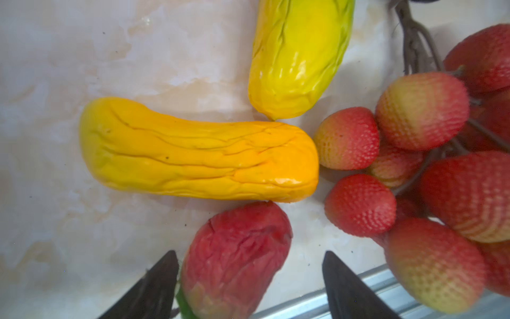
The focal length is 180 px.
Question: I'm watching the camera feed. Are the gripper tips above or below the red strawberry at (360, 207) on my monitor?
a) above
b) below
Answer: b)

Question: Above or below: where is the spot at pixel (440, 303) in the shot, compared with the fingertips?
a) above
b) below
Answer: b)

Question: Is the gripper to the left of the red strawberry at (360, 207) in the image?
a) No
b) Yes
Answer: b)

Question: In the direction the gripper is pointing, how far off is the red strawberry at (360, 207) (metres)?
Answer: 0.014 metres

